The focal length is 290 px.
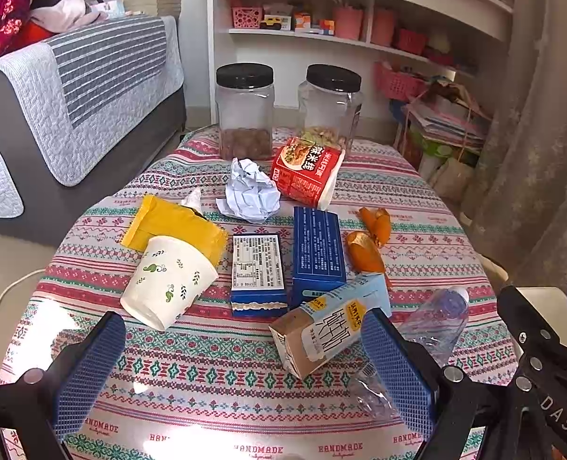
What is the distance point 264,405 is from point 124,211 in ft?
1.05

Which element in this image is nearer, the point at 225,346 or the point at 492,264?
the point at 225,346

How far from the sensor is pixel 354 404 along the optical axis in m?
0.23

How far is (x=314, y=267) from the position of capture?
0.29 metres

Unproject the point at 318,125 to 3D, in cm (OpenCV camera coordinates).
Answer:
(6.3, -17.7, 47.2)

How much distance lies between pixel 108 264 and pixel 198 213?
129 millimetres

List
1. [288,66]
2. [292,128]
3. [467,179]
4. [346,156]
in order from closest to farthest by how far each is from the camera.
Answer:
[346,156], [292,128], [467,179], [288,66]

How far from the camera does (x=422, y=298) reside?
323 mm

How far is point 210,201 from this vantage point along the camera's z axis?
0.41m

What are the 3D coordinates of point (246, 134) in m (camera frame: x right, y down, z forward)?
(-0.059, -0.159, 0.464)

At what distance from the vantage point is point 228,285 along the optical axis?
0.31 meters

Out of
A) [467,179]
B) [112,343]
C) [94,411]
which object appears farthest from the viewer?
[467,179]

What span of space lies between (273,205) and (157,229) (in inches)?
5.98

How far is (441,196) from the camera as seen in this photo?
0.94m

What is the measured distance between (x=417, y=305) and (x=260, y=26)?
3.193 ft

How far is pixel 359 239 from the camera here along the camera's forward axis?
0.37m

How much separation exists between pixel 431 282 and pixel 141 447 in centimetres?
37.0

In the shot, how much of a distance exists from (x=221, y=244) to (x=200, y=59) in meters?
1.03

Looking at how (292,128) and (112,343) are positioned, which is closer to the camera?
(112,343)

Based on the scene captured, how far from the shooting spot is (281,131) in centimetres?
57.7

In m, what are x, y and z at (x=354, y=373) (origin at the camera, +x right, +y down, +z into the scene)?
(0.072, 0.136, 0.250)

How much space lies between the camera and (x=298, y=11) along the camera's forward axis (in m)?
0.80

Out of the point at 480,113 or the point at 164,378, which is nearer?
the point at 164,378
